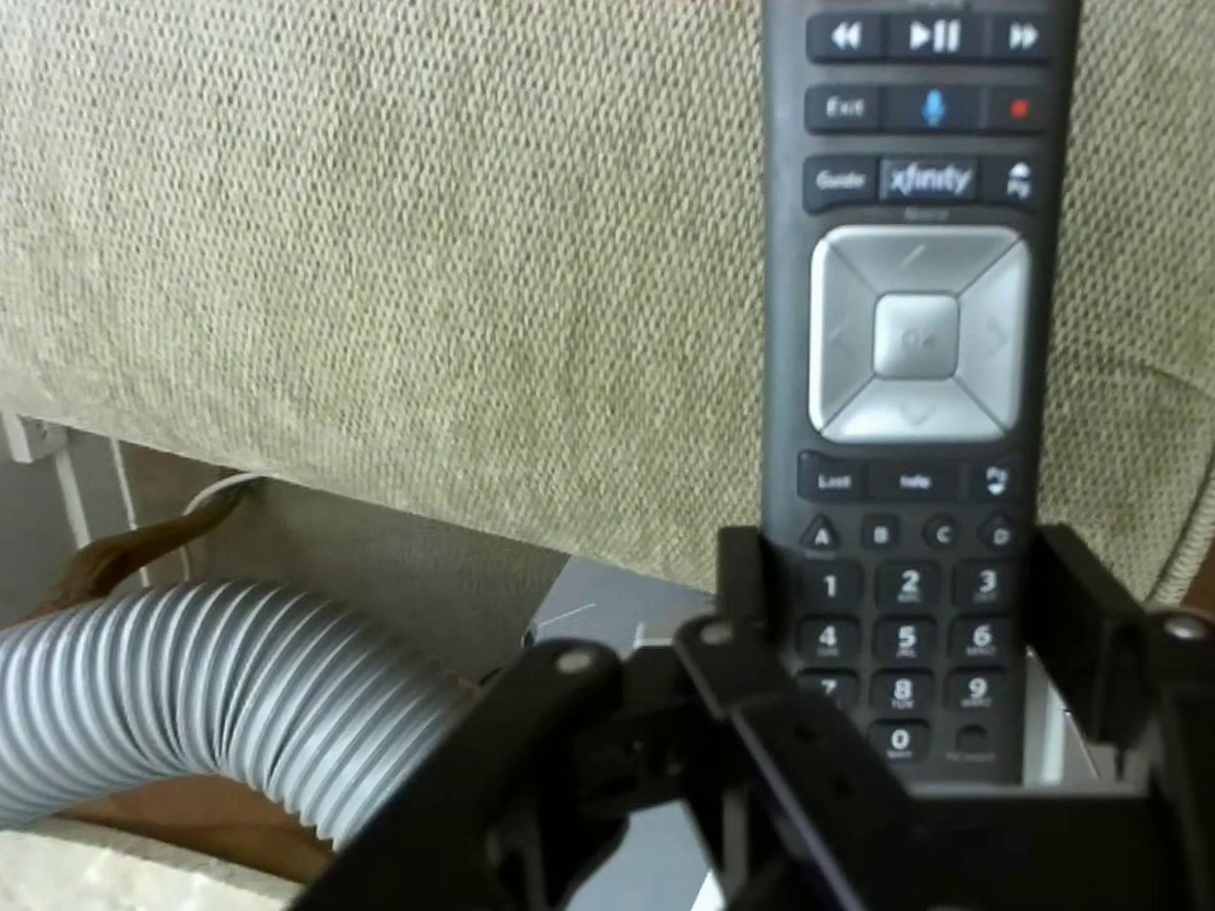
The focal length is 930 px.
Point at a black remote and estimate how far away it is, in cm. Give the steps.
Location: (914, 340)
Endpoints: (765, 396), (1042, 396)
Apparent span = 1042 - 765 = 277 px
Physical span ~ 4.6 cm
Distance from the camera = focal length * physical span / apparent span = 930 * 4.6 / 277 = 15.4 cm
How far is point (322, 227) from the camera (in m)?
0.26
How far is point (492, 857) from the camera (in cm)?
8.8
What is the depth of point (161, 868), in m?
0.69
